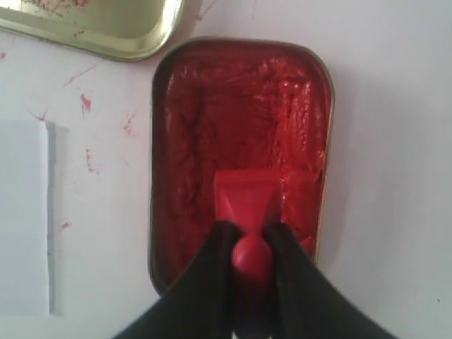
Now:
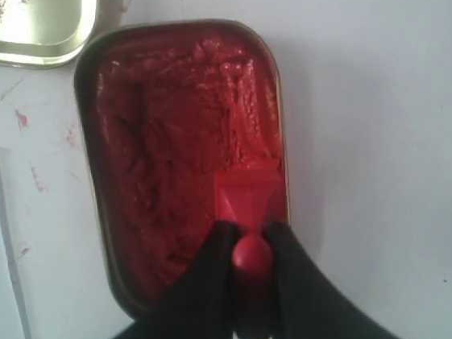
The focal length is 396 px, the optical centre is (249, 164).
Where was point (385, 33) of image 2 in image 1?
[429, 78]
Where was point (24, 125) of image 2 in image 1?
[87, 109]
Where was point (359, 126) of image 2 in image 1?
[393, 157]
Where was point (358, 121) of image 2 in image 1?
[392, 152]
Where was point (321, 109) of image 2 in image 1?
[362, 136]
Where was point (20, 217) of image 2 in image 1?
[67, 194]
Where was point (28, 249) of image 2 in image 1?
[68, 224]
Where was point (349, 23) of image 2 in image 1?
[399, 64]
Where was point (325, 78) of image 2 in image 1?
[370, 109]
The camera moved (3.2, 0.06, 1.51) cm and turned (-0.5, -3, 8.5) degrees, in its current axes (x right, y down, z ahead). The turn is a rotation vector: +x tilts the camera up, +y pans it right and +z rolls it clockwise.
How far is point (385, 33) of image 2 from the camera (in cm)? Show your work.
In image 1: (429, 78)
Lens distortion: small
Without the rotation = (429, 78) rotated by (0.5, 3, -8.5) degrees = (439, 44)
Disparity in x = 439 - 385 = 54 px
Pixels from centre = 439 - 249 = 190 px
Depth = (focal length × move right - pixels from centre × move ahead) / disparity = (396 × 3.2 - 190 × 1.51) / 54 = (1267.2 - 286.9) / 54 = 980.3 / 54 = 18.2 cm
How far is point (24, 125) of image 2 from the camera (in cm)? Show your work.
In image 1: (87, 109)
Lens distortion: small
Without the rotation = (87, 109) rotated by (0.5, 3, -8.5) degrees = (104, 129)
Disparity in x = 104 - 24 = 80 px
Pixels from centre = 104 - 249 = -145 px
Depth = (focal length × move right - pixels from centre × move ahead) / disparity = (396 × 3.2 - (-145) × 1.51) / 80 = (1267.2 - (-218.95)) / 80 = 1486.15 / 80 = 18.6 cm
